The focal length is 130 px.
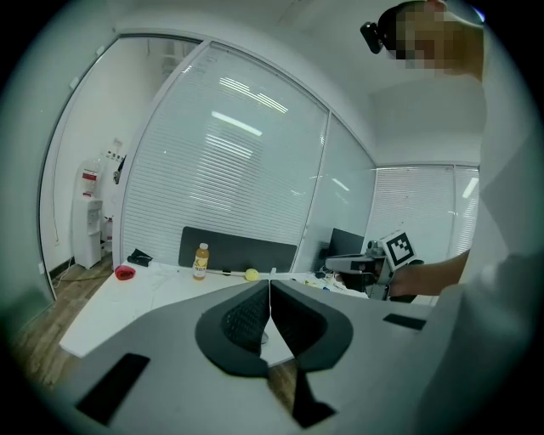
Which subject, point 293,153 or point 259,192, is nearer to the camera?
point 259,192

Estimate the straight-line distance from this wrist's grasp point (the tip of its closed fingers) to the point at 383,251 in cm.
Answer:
21.4

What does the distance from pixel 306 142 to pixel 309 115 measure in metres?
0.274

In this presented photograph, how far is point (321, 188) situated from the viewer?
1.044 m

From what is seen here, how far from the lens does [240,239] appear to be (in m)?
0.753

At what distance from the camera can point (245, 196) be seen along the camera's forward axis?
75.7cm

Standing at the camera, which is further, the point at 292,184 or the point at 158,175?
the point at 292,184

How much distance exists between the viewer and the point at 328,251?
97.7cm

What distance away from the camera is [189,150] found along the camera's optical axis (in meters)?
0.575

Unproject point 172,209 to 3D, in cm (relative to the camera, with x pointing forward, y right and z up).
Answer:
(58.0, -51.1, 4.1)

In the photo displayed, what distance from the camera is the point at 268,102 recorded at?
726mm

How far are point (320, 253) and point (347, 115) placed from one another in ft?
5.215

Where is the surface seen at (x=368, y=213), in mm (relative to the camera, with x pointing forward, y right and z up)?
(1549, 1376, 51)

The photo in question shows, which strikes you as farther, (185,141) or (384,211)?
(384,211)

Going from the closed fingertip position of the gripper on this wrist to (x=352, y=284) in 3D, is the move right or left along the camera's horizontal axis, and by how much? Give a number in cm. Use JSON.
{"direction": "right", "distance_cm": 17.0}

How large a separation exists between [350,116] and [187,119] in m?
1.702

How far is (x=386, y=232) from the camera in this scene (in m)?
1.336

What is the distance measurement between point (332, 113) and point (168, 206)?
159.2cm

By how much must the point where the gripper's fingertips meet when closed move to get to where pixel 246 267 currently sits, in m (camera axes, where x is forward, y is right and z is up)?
(0.689, -0.162, -0.273)

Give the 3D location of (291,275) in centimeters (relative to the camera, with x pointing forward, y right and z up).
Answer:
(94.8, 16.2, -45.9)

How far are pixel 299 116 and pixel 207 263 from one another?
4.077 ft

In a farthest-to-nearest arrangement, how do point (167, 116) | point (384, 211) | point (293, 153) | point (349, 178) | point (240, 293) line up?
point (384, 211) > point (349, 178) > point (293, 153) > point (167, 116) > point (240, 293)

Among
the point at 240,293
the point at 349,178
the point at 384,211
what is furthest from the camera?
the point at 384,211

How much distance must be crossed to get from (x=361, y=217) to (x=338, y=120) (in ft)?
3.887

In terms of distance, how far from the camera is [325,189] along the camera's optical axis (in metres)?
1.066

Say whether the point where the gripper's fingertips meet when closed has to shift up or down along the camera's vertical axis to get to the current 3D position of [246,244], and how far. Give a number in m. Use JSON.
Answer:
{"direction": "down", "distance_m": 0.113}

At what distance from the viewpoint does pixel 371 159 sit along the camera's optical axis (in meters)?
1.467
